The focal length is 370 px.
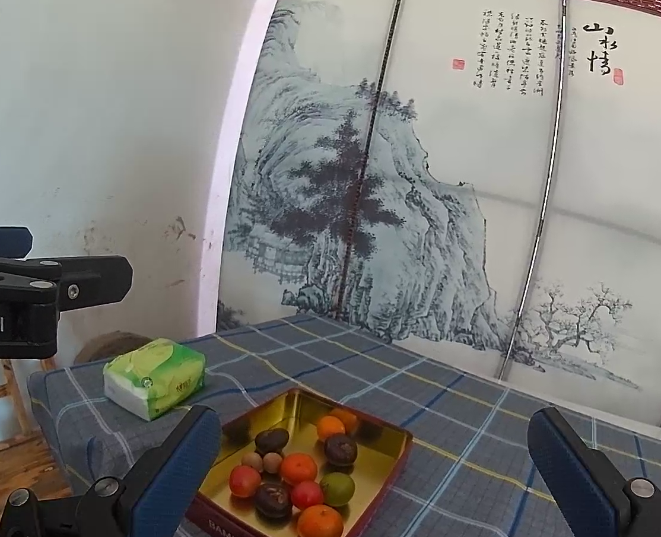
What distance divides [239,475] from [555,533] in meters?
0.356

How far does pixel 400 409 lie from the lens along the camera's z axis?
0.553 meters

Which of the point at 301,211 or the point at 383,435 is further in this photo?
the point at 301,211

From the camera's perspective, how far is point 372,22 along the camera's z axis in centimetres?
95.2

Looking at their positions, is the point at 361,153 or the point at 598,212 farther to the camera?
the point at 361,153

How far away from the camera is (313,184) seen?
42.26 inches

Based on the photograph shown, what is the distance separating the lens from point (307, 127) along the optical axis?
42.19 inches

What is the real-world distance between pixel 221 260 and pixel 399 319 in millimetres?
671

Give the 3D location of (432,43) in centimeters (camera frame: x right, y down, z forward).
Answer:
(26.8, -65.6, 87.8)

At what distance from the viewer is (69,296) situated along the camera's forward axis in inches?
3.96

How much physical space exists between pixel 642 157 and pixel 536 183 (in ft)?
1.007

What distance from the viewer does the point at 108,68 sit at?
0.814 meters

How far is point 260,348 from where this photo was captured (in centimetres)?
71.4

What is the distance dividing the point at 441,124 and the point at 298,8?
71.3 cm

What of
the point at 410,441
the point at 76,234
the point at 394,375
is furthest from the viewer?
the point at 76,234

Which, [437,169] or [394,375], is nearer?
[394,375]

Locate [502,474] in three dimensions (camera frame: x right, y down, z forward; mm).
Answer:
(224, 272, 390)

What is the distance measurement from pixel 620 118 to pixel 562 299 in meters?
0.509

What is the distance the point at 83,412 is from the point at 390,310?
795mm

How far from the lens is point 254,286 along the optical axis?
3.968 ft

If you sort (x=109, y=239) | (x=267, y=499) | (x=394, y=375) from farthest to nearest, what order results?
(x=109, y=239)
(x=394, y=375)
(x=267, y=499)

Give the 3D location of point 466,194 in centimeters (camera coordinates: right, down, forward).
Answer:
(34.2, -19.3, 87.5)

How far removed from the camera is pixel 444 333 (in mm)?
923
